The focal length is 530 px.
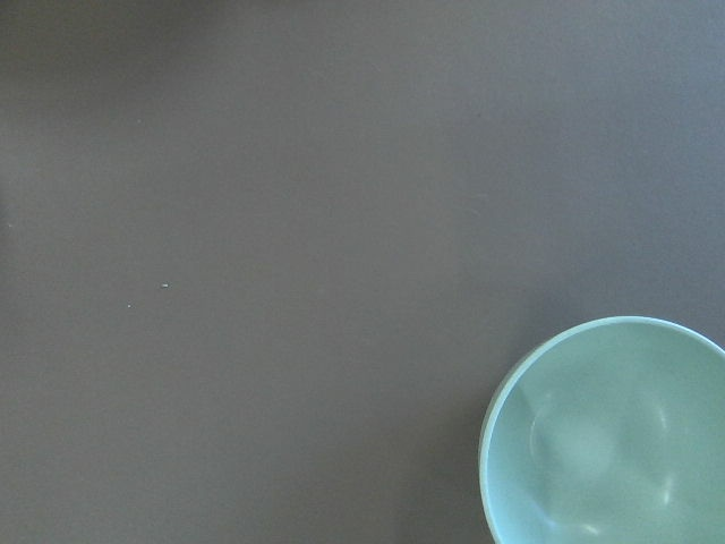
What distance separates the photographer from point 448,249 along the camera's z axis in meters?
0.277

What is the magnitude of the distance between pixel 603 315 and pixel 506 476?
9.7cm

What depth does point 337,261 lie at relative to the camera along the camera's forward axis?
0.275 m

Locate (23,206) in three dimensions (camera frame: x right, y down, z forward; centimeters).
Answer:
(-17.6, -3.5, 27.3)

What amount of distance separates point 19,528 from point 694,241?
0.379 meters

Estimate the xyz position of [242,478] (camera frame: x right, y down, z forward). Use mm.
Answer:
(-61, 103, 267)

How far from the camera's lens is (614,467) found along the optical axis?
270 millimetres

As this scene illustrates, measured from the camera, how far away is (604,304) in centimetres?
27.7

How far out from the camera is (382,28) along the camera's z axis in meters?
0.283

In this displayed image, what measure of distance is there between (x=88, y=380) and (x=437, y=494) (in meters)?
0.187

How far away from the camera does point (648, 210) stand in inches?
11.05

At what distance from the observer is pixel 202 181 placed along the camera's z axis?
0.905ft

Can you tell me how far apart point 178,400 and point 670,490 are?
0.830 ft

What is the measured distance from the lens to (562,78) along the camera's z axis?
28.4 cm

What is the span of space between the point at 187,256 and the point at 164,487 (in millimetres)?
117

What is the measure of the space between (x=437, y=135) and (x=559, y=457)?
0.586 feet

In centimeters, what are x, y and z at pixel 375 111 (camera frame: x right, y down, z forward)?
(0.7, -8.7, 28.0)

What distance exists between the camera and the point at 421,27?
284 mm
